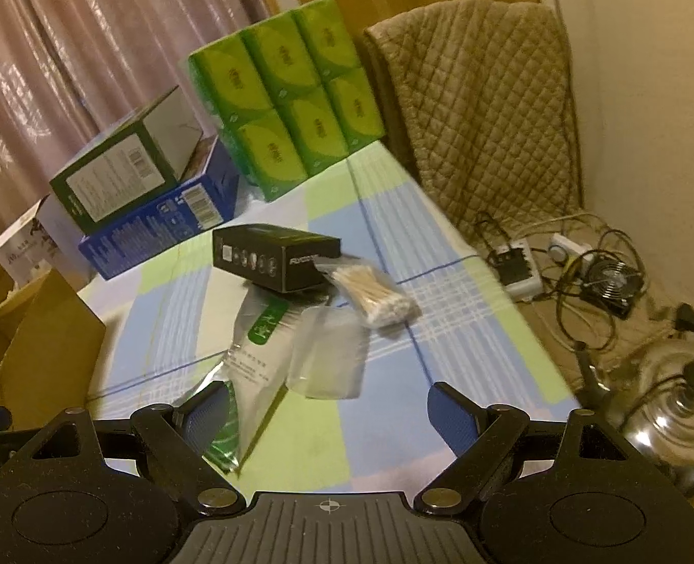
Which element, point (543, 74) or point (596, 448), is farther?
point (543, 74)

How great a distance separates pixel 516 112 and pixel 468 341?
1.970 feet

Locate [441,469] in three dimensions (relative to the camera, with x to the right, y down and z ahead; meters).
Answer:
(0.065, 0.126, 0.231)

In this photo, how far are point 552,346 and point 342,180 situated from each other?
1.482 ft

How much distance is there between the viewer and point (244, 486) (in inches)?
10.38

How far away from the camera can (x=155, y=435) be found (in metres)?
0.073

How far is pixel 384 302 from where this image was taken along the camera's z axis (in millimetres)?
324

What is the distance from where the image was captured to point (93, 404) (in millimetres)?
386

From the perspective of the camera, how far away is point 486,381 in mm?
269

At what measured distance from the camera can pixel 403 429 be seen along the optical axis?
26.4cm

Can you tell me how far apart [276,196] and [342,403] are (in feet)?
1.270

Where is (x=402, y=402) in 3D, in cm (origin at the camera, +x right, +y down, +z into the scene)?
(4.3, 9.2, 28.2)

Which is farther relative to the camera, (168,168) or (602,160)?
(602,160)

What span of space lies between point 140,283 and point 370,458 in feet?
1.553

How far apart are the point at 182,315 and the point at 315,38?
44.7 centimetres

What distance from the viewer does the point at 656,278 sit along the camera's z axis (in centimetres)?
61.4

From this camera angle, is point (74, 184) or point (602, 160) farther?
point (602, 160)

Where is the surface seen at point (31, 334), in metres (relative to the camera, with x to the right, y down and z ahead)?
(-0.372, 0.058, 0.335)

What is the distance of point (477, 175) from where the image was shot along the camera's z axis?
2.435 feet

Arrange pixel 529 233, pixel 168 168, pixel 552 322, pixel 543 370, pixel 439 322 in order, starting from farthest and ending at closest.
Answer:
pixel 529 233 → pixel 552 322 → pixel 168 168 → pixel 439 322 → pixel 543 370

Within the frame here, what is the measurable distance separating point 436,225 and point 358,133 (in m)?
0.278

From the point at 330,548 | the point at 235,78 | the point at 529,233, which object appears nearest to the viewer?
the point at 330,548

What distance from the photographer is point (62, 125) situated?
120.6 centimetres
